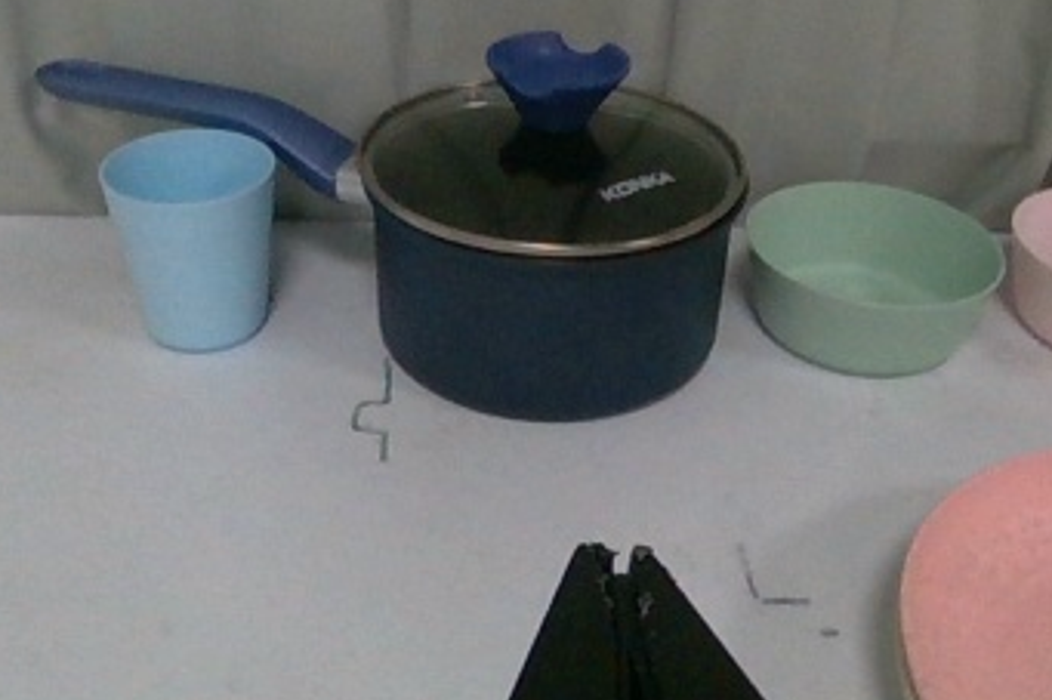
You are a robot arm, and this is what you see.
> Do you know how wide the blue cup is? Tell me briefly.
Maybe 0.063 meters.
